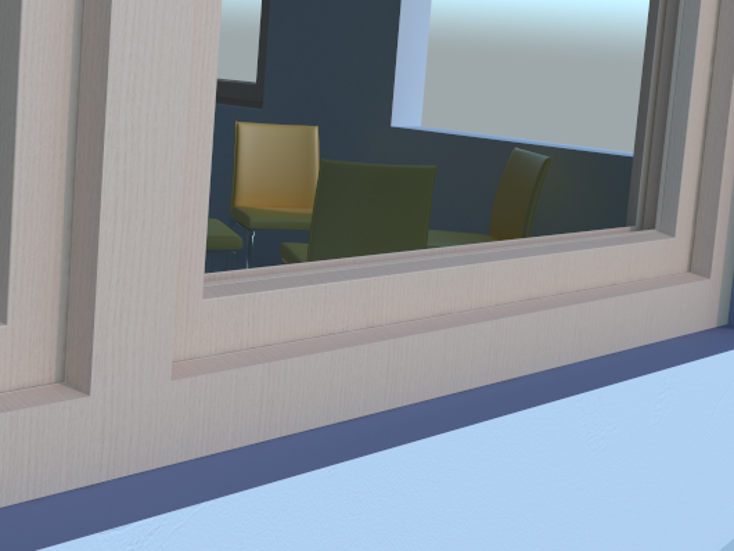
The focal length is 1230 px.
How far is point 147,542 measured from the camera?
0.78m

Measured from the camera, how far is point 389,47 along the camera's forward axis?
16.5 feet

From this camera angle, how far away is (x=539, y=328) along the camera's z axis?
1.23 metres

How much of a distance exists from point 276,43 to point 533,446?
14.8 ft

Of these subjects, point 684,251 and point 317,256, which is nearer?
point 684,251

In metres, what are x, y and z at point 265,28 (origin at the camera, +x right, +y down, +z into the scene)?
(-0.47, -1.13, 5.56)

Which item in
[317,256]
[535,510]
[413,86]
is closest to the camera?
[535,510]

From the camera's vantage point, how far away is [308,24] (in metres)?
5.31

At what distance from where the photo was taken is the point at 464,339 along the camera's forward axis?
1.13 m

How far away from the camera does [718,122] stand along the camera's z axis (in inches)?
57.9

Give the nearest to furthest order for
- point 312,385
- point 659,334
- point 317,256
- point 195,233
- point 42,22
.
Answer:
point 42,22, point 195,233, point 312,385, point 659,334, point 317,256

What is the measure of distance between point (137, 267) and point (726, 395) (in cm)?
83

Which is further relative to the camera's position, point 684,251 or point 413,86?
point 413,86

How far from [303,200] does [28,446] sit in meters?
4.16

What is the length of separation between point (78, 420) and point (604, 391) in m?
0.58

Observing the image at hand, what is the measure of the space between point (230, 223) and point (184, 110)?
4051 mm

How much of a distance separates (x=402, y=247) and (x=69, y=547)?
2.93 meters

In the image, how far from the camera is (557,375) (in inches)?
48.5

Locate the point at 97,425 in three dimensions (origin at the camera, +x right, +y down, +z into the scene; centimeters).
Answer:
(-18, 10, 82)

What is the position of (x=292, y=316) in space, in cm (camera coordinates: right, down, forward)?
(-6, 3, 99)

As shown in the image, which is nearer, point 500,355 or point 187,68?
point 187,68

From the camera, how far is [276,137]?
16.0 feet

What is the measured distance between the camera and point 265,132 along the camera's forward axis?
487 cm
